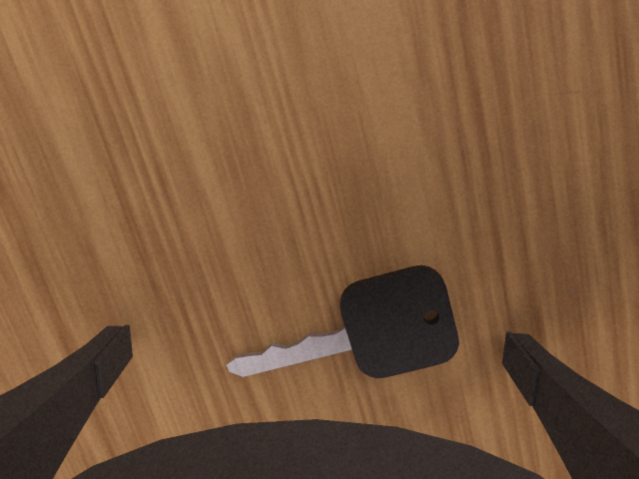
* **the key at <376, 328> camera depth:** 0.126 m
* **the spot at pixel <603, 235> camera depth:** 0.121 m
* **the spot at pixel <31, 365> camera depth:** 0.136 m
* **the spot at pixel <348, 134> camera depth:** 0.116 m
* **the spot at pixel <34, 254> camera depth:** 0.127 m
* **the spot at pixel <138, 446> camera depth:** 0.142 m
